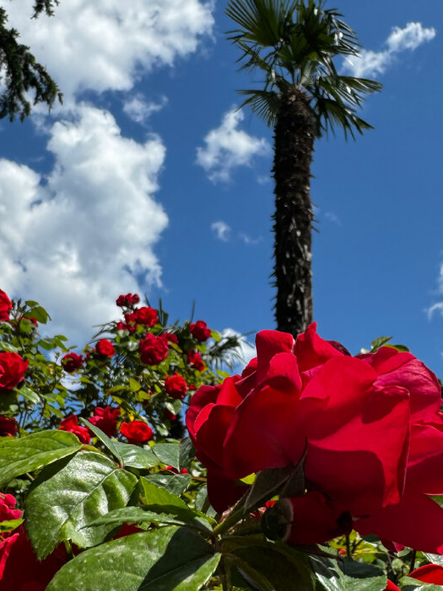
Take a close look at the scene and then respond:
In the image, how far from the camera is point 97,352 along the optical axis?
369 cm

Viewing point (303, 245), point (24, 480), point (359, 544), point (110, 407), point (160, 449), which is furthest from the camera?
point (303, 245)

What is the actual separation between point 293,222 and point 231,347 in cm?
144

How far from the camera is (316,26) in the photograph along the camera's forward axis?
7439mm

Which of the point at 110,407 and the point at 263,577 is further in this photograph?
the point at 110,407

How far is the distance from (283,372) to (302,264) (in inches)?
233

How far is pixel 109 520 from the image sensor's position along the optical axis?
1.10ft

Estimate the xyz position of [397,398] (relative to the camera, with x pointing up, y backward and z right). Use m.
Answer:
(-0.06, -0.35, 0.10)

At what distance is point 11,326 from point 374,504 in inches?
112

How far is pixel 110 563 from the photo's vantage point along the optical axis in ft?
1.00

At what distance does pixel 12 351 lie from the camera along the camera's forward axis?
95.9 inches

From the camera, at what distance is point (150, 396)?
133 inches

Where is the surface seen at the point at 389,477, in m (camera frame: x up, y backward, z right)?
(-0.10, -0.33, 0.10)

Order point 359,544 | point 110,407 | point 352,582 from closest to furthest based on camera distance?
1. point 352,582
2. point 359,544
3. point 110,407

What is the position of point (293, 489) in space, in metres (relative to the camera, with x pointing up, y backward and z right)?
(-0.11, -0.34, 0.04)

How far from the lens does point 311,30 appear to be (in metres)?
7.45

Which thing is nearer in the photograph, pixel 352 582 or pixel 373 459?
pixel 373 459

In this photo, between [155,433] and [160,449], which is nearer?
[160,449]

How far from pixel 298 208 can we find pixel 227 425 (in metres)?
6.17

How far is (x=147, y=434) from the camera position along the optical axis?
82.6 inches

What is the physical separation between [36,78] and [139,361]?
6366mm

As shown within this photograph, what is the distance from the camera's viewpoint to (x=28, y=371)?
2.83 metres

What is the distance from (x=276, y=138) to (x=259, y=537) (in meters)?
6.70
